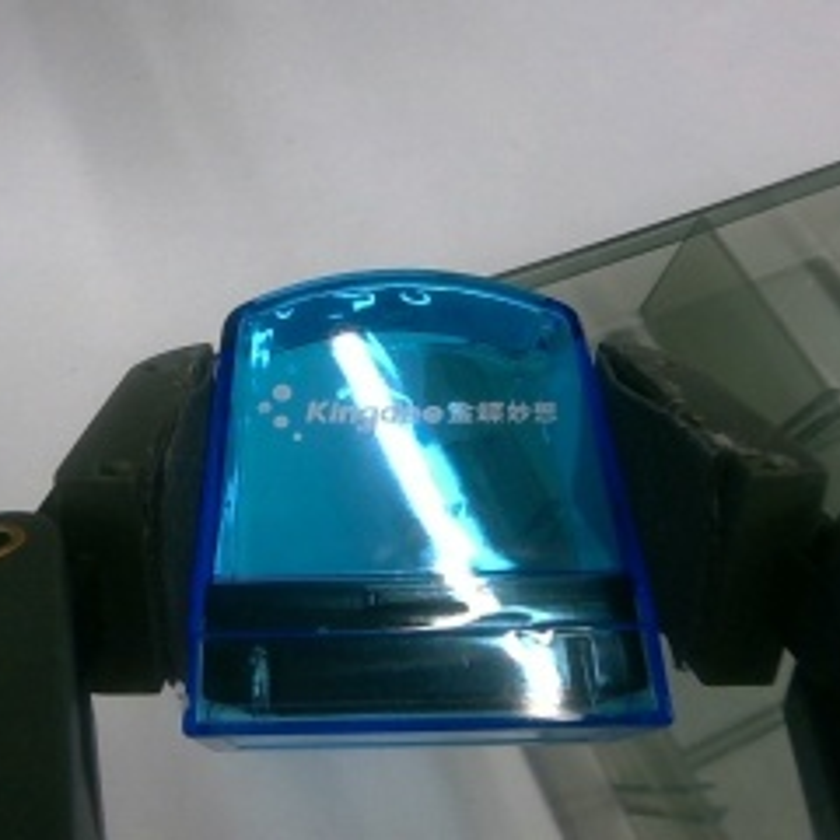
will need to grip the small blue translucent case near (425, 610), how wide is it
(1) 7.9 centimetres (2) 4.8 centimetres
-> 2
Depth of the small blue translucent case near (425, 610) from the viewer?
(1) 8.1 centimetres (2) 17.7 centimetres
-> 1
